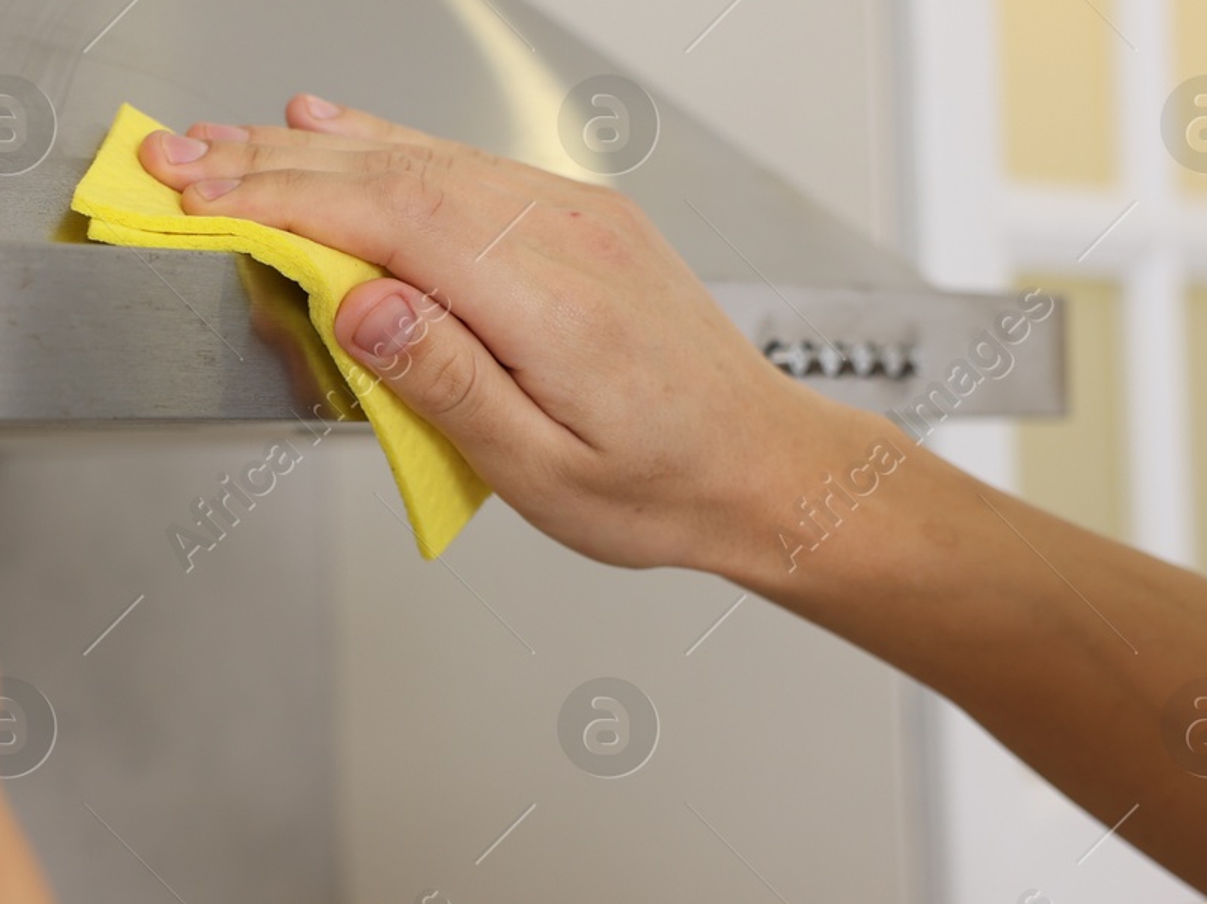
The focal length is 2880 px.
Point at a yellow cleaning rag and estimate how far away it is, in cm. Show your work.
Location: (326, 287)
Endpoints: (109, 137), (479, 503)
Apparent span = √((479 - 109)² + (503 - 137)²) = 520 px
Physical span ≈ 14.0 cm
Distance = focal length · physical span / apparent span = 2880 · 14.0 / 520 = 77.5 cm
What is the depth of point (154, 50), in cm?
86.6
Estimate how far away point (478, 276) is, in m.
0.760
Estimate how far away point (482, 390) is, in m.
0.770
